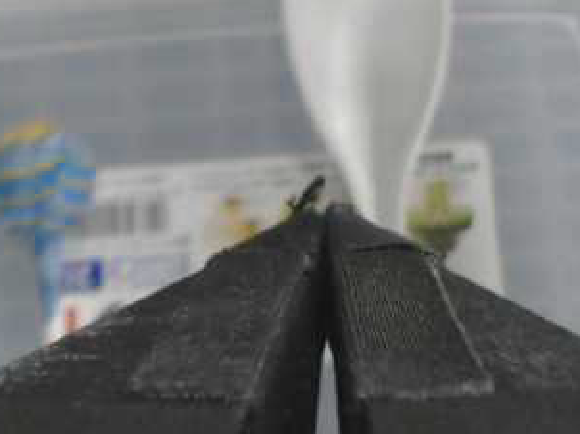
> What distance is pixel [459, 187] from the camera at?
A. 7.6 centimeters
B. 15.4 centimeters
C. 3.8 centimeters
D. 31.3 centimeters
D.
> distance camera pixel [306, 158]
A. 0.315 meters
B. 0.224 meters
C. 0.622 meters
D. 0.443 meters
A.
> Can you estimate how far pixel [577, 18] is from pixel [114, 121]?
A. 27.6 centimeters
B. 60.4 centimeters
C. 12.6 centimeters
C.
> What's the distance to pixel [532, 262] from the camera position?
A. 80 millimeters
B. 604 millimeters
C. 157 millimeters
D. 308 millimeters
D.
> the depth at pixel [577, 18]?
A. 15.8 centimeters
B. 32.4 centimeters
B.
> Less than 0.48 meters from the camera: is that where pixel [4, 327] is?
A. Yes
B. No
A.
